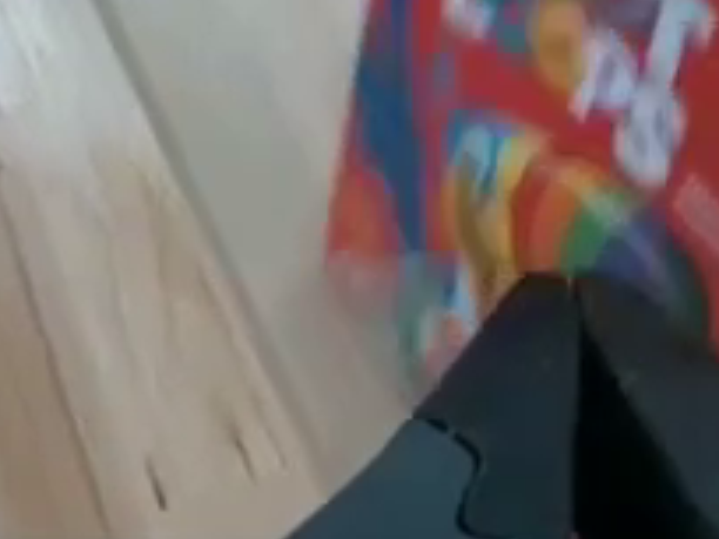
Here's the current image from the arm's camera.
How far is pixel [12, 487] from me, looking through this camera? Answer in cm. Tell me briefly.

The range from the camera to pixel [12, 487] is 34.1 centimeters.

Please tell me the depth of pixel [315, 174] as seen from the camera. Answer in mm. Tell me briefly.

The camera is separated from pixel [315, 174] by 232 millimeters.

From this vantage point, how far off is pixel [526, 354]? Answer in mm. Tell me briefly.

Along the camera's viewing axis, pixel [526, 354] is 86 millimeters out.

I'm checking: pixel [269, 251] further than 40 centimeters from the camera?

No

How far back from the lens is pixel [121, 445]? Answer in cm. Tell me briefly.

The distance from the camera to pixel [121, 445] is 35.4 centimeters.

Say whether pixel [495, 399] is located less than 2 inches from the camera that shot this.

No

